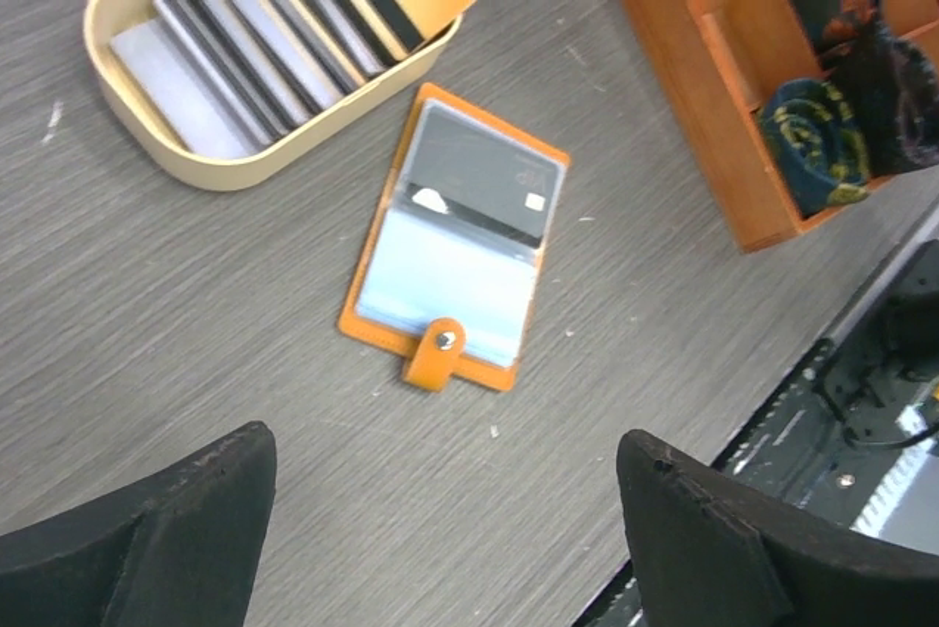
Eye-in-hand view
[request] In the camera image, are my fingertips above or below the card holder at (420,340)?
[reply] below
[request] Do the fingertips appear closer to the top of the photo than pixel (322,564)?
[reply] yes
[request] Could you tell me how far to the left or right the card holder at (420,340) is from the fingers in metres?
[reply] 0.015 to the left
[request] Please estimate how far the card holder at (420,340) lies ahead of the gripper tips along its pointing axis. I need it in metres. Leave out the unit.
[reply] 0.149
